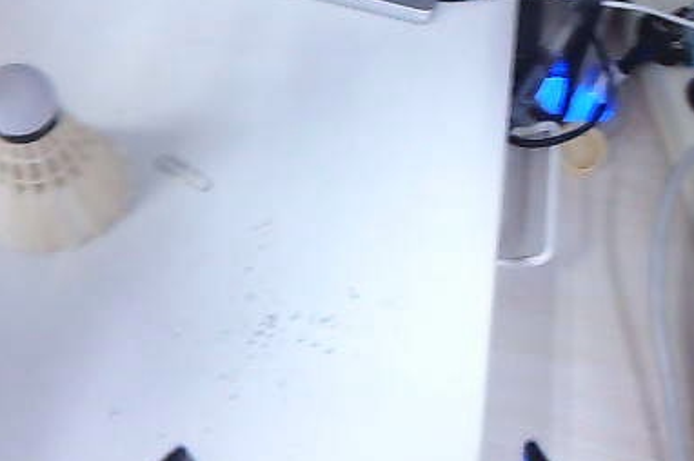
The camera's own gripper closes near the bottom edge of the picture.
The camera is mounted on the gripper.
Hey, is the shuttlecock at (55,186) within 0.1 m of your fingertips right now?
No.
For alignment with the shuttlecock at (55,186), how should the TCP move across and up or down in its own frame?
0.152 m to the left and 0.112 m down.
